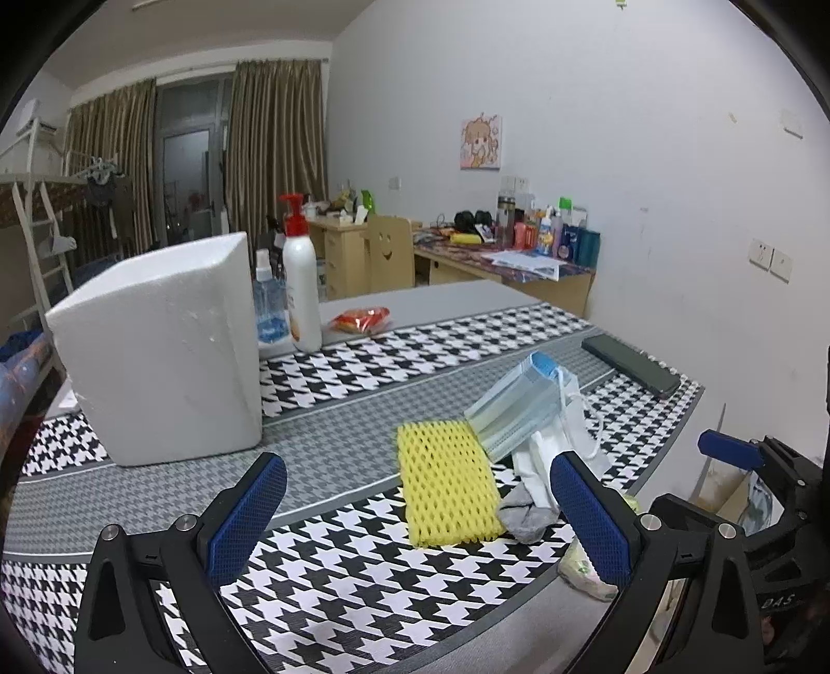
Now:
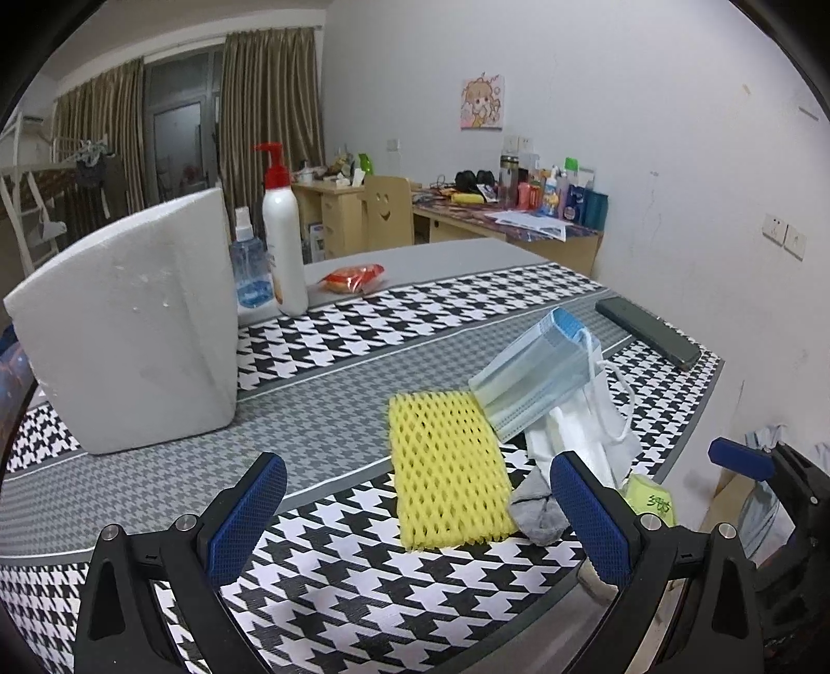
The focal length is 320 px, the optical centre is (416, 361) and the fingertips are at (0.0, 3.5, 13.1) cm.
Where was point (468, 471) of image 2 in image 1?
[464, 484]
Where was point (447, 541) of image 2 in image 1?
[447, 540]
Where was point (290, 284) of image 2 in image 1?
[307, 324]
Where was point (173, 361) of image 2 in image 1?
[213, 388]
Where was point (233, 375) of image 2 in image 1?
[258, 403]
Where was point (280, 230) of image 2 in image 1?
[300, 275]
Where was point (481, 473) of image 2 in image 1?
[474, 485]
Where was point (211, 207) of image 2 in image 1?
[242, 252]
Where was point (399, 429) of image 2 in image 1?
[406, 451]
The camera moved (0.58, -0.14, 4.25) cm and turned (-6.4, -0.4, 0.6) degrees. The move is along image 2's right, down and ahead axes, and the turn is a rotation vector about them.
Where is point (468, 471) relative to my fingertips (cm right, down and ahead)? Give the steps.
In image 1: (464, 484)
Lens distortion: too large to triangulate
Depth by eye ≈ 17.0 cm
Right of the camera ≈ 2.9 cm
Down from the camera ≈ 6.2 cm
Offset = (right, down, depth) − fingertips = (2.9, 6.2, 17.0) − (0.0, 3.5, 13.1) = (2.9, 2.7, 3.9) cm
Between the fingers? no
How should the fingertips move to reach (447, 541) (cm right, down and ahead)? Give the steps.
In image 1: (447, 540)
Lens distortion: large, but it has little effect on this depth
Without the rotation = (447, 540) rotated by (6.4, 0.4, -0.6) degrees = (449, 495)
Disparity in y = 495 − 541 = -46 px
Pixels from centre = 495 − 361 = 134 px
Depth = (focal length × move down − pixels from centre × move ahead) / disparity = (320 × (-0.14) − 134 × 4.25) / (-46) = (-44.8 − 569.5) / (-46) = -614.3 / (-46) = 13.4 cm
Right of the camera ≈ 1.5 cm
Down from the camera ≈ 8.5 cm
Offset = (right, down, depth) − fingertips = (1.5, 8.5, 13.4) − (0.0, 3.5, 13.1) = (1.5, 5.0, 0.3) cm
Between the fingers? no
